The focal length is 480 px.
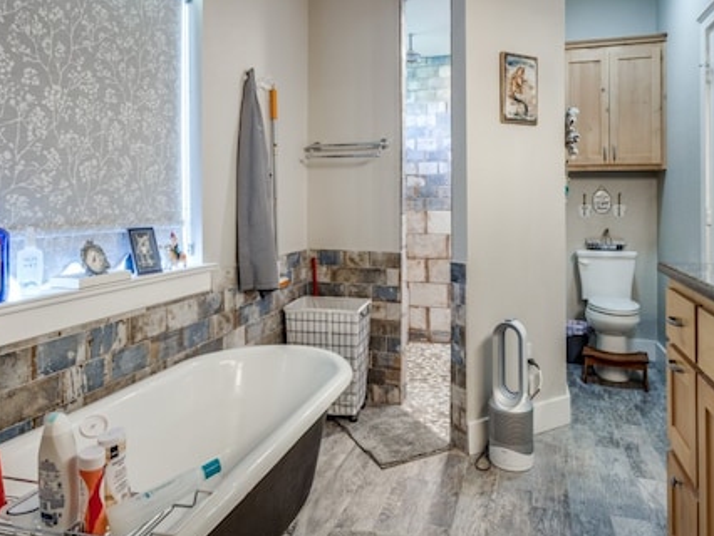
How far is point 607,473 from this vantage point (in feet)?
7.32

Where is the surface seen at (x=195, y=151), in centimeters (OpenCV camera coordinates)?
(-69, -51, 207)

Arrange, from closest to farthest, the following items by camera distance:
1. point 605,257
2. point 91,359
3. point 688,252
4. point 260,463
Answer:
point 260,463, point 91,359, point 688,252, point 605,257

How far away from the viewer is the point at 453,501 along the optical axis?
207cm

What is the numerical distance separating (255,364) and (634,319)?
252 cm

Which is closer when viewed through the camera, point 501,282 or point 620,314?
point 501,282

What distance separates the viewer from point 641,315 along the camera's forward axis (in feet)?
12.0

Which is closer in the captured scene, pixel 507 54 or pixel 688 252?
pixel 507 54

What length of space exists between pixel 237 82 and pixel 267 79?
284 mm

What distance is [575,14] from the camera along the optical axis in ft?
11.7

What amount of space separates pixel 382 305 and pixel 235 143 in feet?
4.29

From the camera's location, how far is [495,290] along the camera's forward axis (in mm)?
2468

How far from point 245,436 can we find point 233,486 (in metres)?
0.84

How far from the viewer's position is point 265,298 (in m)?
2.58

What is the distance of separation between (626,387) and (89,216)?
3.25 meters

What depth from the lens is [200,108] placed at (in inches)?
80.3

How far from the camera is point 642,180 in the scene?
3.55 m

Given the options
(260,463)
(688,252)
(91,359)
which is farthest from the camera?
(688,252)

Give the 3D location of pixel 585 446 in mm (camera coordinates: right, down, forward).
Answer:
(1172, 898, 2479)

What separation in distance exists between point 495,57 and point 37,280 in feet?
7.07

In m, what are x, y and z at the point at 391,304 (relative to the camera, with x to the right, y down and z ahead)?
(0.22, 0.21, 2.96)

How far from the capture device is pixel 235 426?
185cm

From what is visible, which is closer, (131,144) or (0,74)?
(0,74)
